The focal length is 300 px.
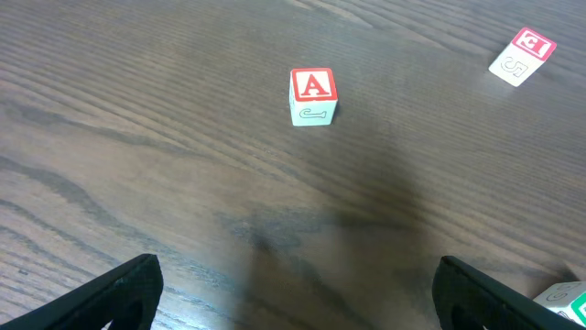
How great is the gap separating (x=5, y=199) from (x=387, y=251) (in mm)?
247

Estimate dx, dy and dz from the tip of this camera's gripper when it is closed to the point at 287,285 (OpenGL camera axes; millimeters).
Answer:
(-4, -38, -83)

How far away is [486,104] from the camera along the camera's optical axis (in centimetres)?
25.0

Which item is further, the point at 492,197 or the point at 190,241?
the point at 492,197

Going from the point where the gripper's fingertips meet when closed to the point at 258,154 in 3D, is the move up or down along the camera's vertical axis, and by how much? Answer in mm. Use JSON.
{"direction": "up", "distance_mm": 42}

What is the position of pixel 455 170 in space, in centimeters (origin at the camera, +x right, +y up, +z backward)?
(11.8, -0.4, -21.9)

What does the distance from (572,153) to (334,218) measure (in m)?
0.202

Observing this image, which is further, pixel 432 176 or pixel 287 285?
pixel 432 176

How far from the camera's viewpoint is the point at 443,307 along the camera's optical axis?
8.9 cm

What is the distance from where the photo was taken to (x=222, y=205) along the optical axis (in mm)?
197

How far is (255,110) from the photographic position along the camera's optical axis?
9.07 inches

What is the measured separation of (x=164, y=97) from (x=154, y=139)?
0.038 meters

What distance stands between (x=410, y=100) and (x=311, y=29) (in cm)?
11.1

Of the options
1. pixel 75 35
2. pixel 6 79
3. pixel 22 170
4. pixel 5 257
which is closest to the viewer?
pixel 5 257

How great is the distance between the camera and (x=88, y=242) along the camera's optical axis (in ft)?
0.593

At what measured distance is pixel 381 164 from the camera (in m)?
0.217

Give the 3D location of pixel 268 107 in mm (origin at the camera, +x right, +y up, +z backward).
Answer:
(-21, 45, -232)

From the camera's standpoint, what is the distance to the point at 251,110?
230mm

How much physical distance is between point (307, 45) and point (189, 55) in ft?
0.333

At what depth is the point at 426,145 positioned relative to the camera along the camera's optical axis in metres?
0.228

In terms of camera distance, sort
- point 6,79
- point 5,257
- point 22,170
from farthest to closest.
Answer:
point 6,79
point 22,170
point 5,257

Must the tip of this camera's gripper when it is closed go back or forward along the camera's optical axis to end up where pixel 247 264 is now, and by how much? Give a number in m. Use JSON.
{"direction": "forward", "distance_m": 0.086}

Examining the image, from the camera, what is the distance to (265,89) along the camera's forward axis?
9.44 inches

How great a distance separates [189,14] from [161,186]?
0.170 meters

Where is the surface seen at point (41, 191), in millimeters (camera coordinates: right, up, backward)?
(-166, -17, -192)

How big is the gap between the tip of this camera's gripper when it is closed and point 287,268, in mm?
92
